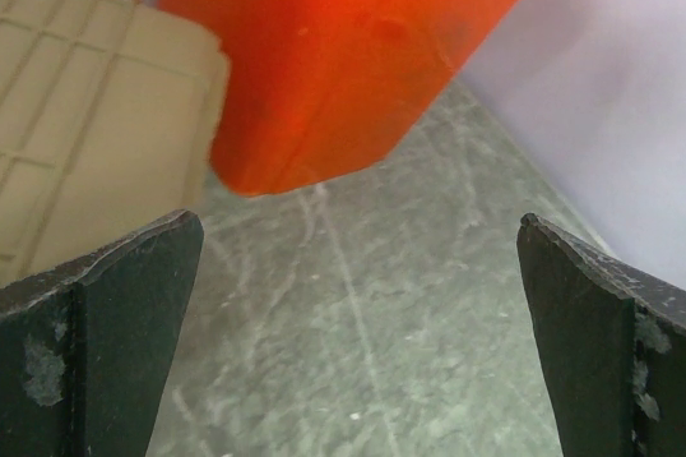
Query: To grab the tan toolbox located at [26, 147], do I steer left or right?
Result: I'd say left.
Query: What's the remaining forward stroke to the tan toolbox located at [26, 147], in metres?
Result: Looks like 0.074m.
